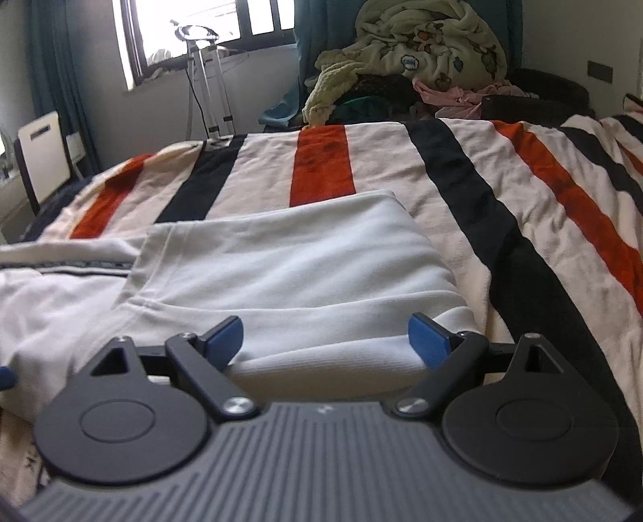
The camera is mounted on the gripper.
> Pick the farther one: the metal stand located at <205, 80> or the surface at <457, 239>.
metal stand located at <205, 80>
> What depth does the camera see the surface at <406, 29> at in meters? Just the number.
1.048
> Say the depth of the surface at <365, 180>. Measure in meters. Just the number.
0.419
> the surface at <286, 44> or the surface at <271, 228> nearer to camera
surface at <271, 228>
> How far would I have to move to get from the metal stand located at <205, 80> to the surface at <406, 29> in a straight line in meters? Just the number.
0.987
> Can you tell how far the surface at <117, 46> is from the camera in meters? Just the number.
1.139
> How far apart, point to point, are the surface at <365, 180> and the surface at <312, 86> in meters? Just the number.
1.140
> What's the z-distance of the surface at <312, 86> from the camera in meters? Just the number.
1.311
